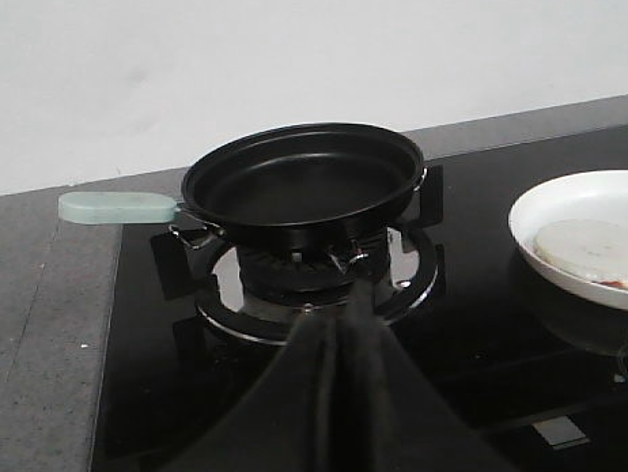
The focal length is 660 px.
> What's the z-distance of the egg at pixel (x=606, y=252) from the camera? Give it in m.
0.44
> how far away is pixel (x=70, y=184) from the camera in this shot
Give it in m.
0.71
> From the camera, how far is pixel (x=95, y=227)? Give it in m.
0.62
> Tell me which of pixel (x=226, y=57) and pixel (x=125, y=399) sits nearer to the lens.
pixel (x=125, y=399)
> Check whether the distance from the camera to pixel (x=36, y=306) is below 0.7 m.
yes
